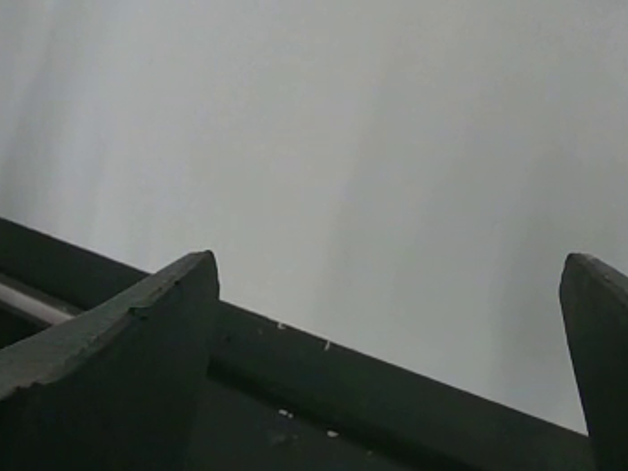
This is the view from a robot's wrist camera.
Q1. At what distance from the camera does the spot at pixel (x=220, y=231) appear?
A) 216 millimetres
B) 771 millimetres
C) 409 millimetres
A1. C) 409 millimetres

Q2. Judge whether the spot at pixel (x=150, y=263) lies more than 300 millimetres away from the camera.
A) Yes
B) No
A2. A) Yes

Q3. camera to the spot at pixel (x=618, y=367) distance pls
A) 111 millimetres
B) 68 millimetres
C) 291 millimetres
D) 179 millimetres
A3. A) 111 millimetres

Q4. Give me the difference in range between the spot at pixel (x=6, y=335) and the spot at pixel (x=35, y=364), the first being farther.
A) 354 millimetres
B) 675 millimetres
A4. A) 354 millimetres

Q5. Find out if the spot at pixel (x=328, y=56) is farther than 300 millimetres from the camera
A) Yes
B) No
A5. A) Yes

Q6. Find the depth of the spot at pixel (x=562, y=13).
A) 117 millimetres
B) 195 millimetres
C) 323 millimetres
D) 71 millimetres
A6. C) 323 millimetres

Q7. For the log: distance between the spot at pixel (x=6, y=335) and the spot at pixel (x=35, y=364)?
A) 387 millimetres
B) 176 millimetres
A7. A) 387 millimetres

